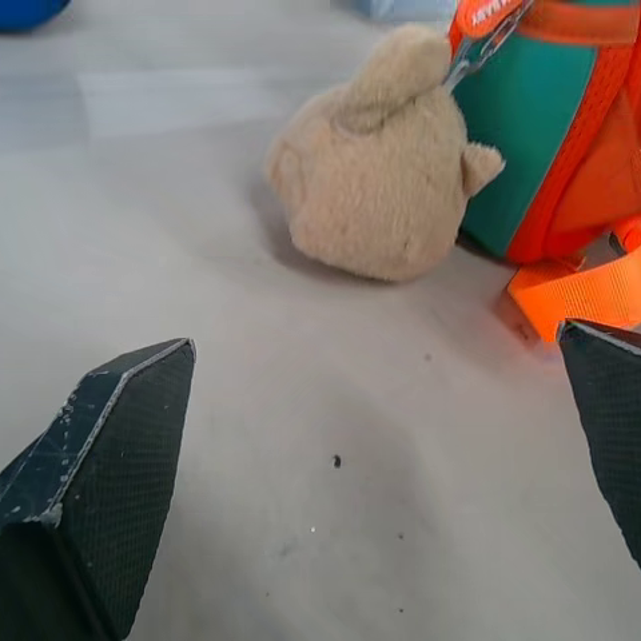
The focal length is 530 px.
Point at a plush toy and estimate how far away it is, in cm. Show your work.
Position in the image: (373, 170)
Opposite edges: (297, 246), (458, 111)
Size in pixels = √((458 − 297)² + (246 − 111)²) = 210 px
Real size ≈ 7.6 cm
Depth = focal length × real size / size in pixels = 530 × 7.6 / 210 = 19.2 cm
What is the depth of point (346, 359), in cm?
17.3
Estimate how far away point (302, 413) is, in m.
0.152
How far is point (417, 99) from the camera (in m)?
0.179
